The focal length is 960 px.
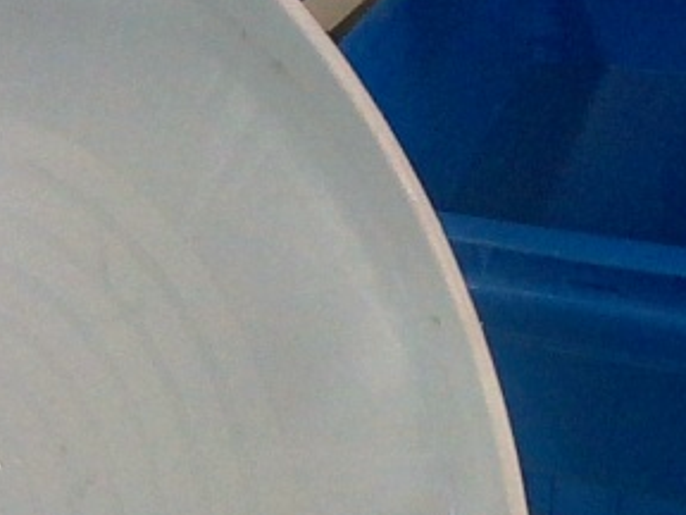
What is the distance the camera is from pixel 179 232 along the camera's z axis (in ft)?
0.387

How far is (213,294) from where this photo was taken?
116 millimetres

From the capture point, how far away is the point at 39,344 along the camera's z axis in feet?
0.424

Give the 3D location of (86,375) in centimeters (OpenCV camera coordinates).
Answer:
(-3.3, 1.6, 12.5)

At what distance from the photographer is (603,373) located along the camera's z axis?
1.258ft

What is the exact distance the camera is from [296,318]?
0.109 metres

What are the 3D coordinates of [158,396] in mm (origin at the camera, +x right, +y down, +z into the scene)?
(-23, 18, 120)

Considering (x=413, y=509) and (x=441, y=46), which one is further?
(x=441, y=46)

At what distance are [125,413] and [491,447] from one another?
0.183 ft

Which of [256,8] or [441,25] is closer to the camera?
[256,8]

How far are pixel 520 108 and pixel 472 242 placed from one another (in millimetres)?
410

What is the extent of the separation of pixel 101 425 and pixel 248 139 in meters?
0.044

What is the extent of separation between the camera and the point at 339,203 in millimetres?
98

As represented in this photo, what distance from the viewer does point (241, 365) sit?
0.376 feet

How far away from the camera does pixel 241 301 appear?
0.113m

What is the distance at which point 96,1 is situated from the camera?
117 mm

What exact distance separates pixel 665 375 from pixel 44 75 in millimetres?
303

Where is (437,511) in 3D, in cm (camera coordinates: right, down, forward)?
(1.0, 2.6, 9.5)

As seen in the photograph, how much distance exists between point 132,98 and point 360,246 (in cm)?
3.8

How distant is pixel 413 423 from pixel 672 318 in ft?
0.882
